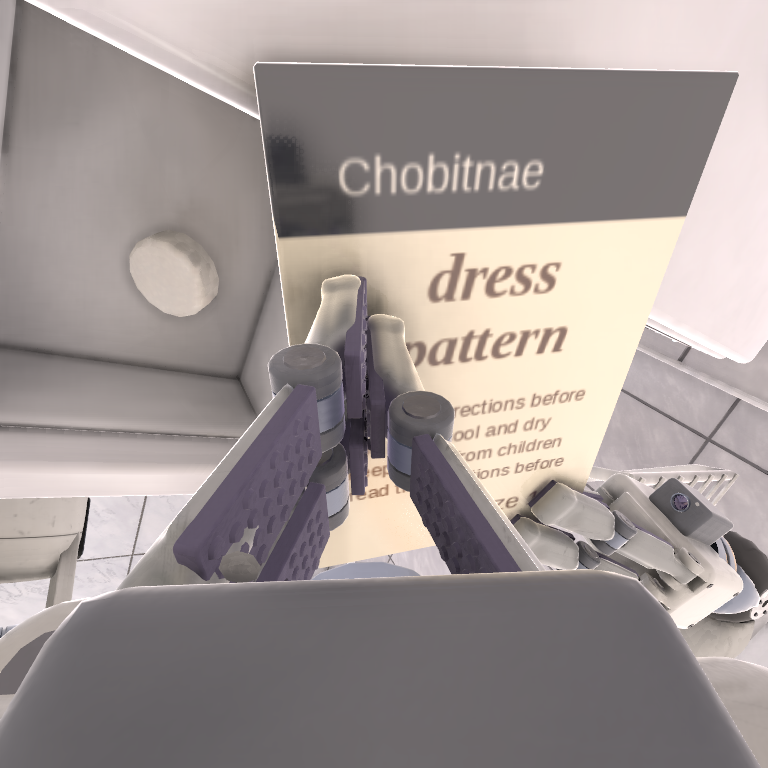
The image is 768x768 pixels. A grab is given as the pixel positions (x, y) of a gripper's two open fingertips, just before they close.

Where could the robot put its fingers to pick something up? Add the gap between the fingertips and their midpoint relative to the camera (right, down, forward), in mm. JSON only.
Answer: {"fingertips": [[106, 281], [229, 248]], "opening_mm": 58, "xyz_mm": [-104, -58, 213]}

